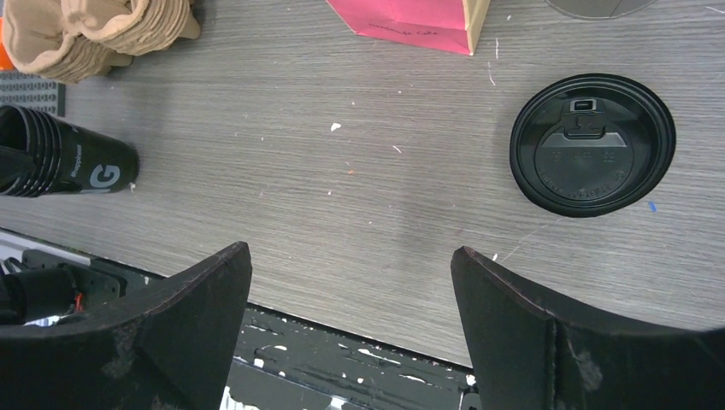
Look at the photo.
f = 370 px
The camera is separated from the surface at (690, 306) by 26 centimetres.
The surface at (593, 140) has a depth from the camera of 25 centimetres.
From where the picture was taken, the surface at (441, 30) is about 27 centimetres away.
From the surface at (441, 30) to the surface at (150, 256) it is 40 centimetres.
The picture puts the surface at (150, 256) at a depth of 44 centimetres.
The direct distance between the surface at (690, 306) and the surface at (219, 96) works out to 45 centimetres.
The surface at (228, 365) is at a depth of 13 centimetres.
